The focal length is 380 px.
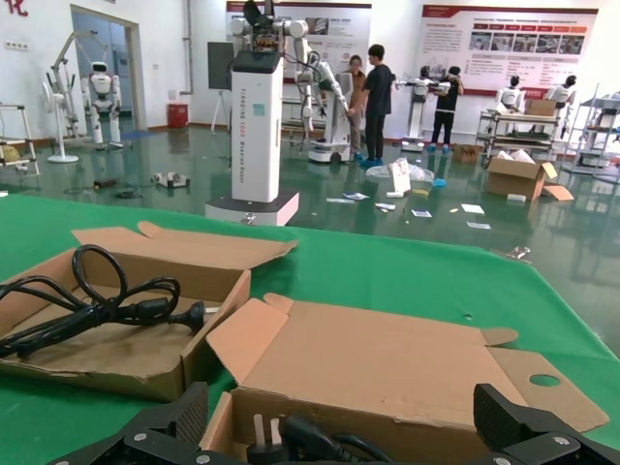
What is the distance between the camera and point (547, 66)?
19.543 ft

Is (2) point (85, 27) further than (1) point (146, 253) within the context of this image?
Yes

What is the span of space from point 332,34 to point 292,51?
413.8 cm

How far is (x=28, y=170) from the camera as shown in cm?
422.7

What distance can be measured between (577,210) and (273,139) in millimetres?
3430

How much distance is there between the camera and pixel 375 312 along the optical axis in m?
0.490

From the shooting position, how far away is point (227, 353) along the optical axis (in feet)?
1.056

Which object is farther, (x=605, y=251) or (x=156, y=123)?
(x=156, y=123)

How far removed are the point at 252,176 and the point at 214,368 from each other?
7.537 feet

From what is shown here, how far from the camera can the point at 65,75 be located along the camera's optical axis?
5.054 meters

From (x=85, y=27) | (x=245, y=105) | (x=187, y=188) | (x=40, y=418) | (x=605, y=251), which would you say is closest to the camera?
(x=40, y=418)

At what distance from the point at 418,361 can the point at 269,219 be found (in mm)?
2159

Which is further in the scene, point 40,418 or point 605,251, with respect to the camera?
point 605,251

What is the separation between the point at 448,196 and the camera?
13.823ft

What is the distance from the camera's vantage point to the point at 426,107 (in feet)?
20.722

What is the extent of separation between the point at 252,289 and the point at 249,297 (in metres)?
0.023

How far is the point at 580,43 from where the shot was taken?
19.014 feet

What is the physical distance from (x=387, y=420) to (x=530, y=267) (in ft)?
1.661

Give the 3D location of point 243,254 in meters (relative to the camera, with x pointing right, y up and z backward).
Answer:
(-0.101, -0.029, -0.564)

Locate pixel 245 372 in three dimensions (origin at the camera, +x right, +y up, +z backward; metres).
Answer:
(-0.055, -0.114, -0.314)

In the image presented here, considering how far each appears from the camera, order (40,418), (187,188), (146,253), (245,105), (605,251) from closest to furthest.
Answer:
(40,418) < (146,253) < (245,105) < (605,251) < (187,188)

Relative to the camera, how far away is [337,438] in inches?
10.72

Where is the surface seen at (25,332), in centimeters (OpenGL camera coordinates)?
(-28.7, -9.8, -37.5)
